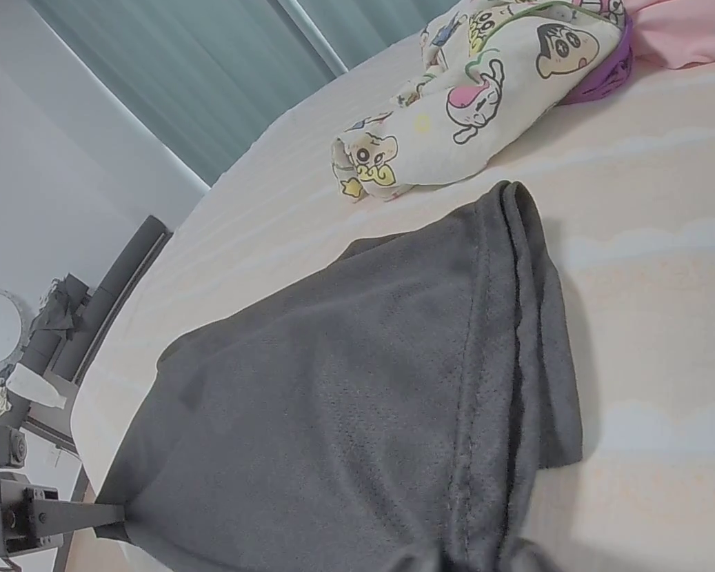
[INFO] the surface at <348, 43> / the surface at <379, 377> distance (millimeters): 1828
[INFO] the surface at <673, 257> to the surface at <416, 364> straight line (millimeters): 116
[INFO] the surface at <672, 475> observed depth (millimeters): 60
